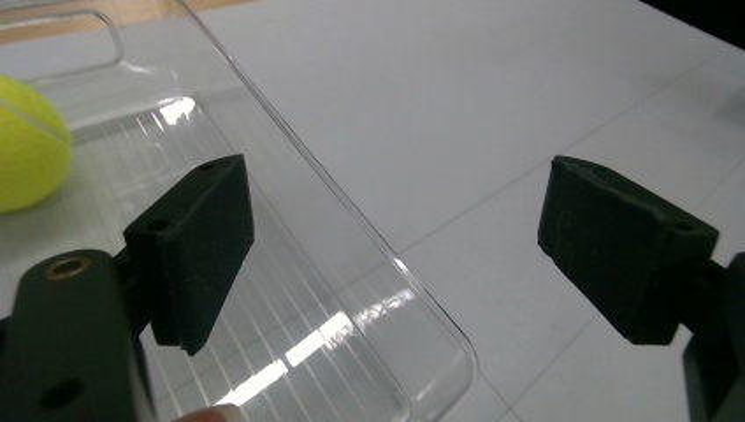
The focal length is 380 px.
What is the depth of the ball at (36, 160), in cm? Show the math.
True size ≈ 5.3 cm
Endpoints: (36, 90), (36, 203)
Apparent size = 203 − 90 = 113 px
Depth = focal length × true size ÷ apparent size = 380 × 5.3 ÷ 113 = 17.8 cm
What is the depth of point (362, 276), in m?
0.190
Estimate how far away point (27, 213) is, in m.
0.179
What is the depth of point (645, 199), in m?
0.077
